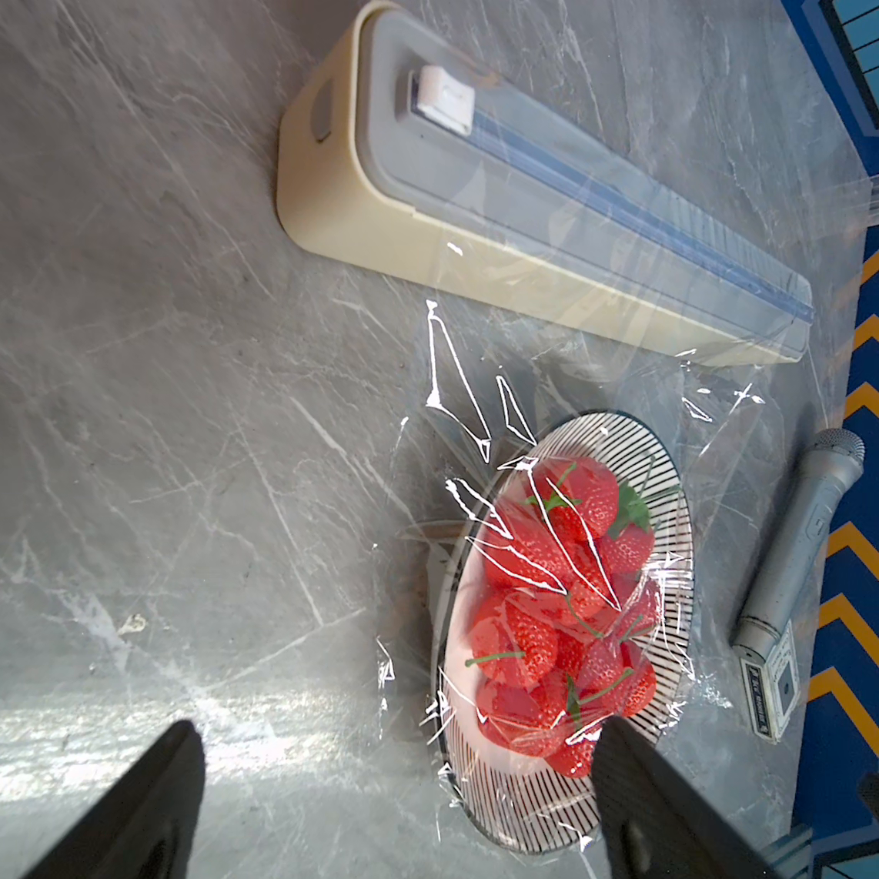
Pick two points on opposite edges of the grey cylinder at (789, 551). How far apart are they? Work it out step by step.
True span ≈ 22.9 cm
Edge pixels: (739, 655), (848, 431)
Apparent span = √((848 - 739)² + (655 - 431)²) = 249 px
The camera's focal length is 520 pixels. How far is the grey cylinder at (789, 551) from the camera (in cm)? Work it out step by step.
Depth = focal length × true span / apparent span = 520 × 22.9 / 249 = 47.8 cm
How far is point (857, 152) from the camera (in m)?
0.623
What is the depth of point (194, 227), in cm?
17.5
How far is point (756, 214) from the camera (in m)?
0.434
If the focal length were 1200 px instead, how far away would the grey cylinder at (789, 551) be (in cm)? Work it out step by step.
Depth = focal length × true span / apparent span = 1200 × 22.9 / 249 = 110.4 cm
